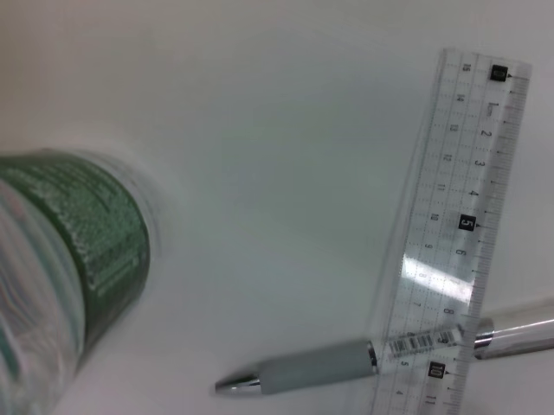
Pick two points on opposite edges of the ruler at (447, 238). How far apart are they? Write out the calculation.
Actual size ≈ 3.0 cm
Endpoints: (406, 230), (493, 248)
Apparent size = √((493 - 406)² + (248 - 230)²) = 89 px
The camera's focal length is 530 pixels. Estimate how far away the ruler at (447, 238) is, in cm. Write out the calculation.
Distance from the camera = focal length × actual size / apparent size = 530 × 3.0 / 89 = 17.9 cm
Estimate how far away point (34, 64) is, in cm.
17.5
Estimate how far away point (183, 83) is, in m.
0.175
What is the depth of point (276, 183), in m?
0.178
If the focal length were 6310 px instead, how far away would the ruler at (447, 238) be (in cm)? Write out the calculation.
Distance from the camera = focal length × actual size / apparent size = 6310 × 3.0 / 89 = 212.7 cm
